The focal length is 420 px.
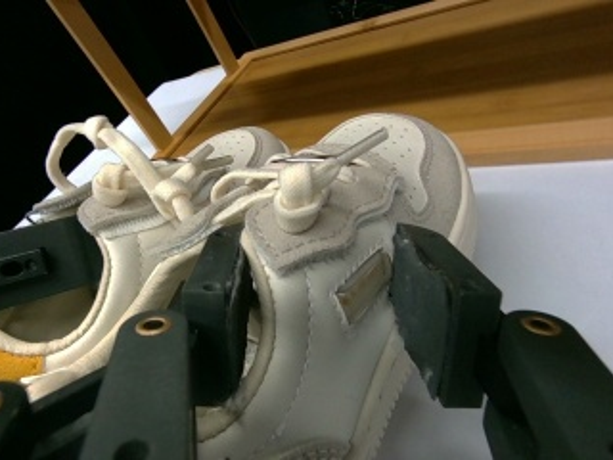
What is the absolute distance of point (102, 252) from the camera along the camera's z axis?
12.3 cm

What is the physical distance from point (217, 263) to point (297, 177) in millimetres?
25

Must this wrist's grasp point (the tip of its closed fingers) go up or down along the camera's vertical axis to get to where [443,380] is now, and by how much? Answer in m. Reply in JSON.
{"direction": "down", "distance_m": 0.020}

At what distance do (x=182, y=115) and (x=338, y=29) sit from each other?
189 millimetres

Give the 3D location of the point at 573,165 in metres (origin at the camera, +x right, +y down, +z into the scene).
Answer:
(0.127, -0.030, 0.203)

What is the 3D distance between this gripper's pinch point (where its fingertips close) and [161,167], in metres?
0.067

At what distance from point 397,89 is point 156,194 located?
230mm

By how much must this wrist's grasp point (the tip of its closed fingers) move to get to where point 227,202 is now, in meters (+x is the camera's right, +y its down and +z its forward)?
(-0.026, -0.014, 0.003)

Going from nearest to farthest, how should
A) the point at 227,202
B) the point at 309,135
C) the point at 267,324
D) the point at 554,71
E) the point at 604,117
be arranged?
the point at 267,324 < the point at 227,202 < the point at 604,117 < the point at 554,71 < the point at 309,135

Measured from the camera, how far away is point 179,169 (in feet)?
0.473

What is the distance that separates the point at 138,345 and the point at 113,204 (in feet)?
0.277

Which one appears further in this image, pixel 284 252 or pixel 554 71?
pixel 554 71

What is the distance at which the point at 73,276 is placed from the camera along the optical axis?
12.1cm

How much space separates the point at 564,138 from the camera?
0.669 feet

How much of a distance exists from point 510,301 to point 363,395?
0.103m

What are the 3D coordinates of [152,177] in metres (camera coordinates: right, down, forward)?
(-0.048, -0.016, 0.127)

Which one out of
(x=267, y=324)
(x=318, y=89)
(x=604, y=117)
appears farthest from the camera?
(x=318, y=89)

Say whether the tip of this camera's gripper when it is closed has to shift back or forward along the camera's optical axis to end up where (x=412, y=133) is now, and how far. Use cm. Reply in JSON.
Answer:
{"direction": "forward", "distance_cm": 3.9}

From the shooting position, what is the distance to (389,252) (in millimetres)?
102

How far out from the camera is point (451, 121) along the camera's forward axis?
0.836 ft

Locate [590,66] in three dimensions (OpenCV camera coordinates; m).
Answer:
(0.161, -0.093, 0.242)

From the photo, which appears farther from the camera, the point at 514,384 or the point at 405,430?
the point at 405,430

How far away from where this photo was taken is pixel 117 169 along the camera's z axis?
0.444 ft

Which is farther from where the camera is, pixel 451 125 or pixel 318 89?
pixel 318 89

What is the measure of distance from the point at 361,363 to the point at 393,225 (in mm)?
37

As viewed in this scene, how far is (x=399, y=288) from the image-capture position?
9.4cm

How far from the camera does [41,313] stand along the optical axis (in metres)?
0.169
